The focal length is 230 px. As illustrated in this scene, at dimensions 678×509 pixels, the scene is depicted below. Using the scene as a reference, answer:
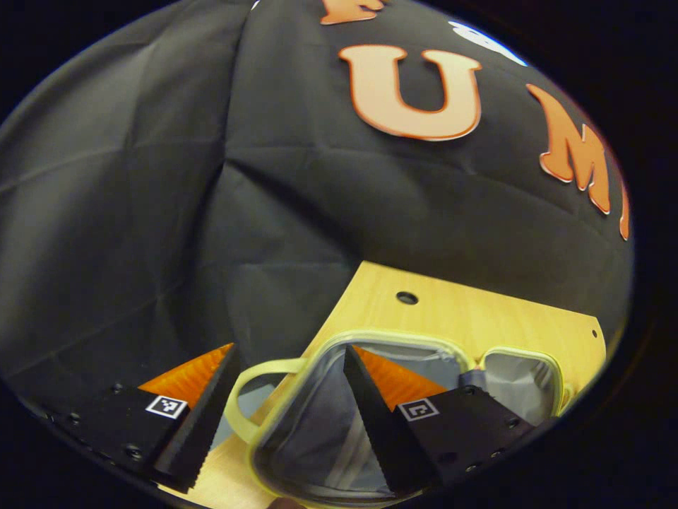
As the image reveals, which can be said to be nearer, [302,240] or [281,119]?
[281,119]

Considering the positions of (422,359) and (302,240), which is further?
(302,240)

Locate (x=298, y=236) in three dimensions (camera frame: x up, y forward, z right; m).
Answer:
(0.056, 0.607, -0.110)

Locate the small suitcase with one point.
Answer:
(331, 431)

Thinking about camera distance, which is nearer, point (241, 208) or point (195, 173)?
point (195, 173)

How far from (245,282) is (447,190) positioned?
0.606 meters

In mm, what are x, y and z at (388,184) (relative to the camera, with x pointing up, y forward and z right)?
(181, 497, 121)

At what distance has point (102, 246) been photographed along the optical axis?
0.252 metres

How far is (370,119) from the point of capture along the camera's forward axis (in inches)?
16.29

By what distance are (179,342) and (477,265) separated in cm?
86.8

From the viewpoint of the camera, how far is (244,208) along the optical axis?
1.802 ft

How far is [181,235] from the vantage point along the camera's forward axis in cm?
43.9

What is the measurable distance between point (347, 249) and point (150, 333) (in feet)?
1.980

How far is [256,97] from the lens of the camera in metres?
0.414

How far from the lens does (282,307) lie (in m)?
0.655

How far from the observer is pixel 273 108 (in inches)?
16.93

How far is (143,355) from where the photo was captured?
368 millimetres

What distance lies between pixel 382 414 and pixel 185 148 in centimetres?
58.8
